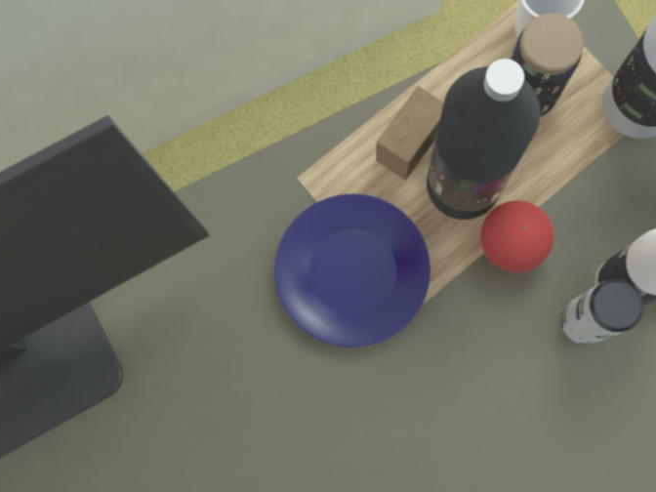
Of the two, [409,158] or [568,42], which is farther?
[409,158]

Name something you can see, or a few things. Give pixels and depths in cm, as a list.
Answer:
- jar [549,56]: 85.6 cm
- can [602,311]: 80.7 cm

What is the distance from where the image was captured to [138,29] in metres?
1.28

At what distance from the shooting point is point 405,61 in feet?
5.60

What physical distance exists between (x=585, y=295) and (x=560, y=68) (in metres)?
0.23

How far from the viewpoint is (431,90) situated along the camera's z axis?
1.00 metres

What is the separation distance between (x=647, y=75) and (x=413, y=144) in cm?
25.3

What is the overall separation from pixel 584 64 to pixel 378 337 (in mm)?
415

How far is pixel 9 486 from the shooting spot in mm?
934

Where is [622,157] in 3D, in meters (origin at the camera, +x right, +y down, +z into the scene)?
(0.348, -0.104, 0.975)

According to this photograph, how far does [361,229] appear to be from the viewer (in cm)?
96.7

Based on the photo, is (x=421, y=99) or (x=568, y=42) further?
(x=421, y=99)

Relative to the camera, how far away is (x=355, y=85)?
1702 mm

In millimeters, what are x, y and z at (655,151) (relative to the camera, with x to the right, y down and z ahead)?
(387, -111, 975)

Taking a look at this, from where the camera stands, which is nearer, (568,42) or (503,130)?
(503,130)

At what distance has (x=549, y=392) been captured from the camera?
92.4 cm

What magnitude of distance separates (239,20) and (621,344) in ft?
2.70

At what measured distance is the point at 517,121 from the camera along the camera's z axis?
714 millimetres
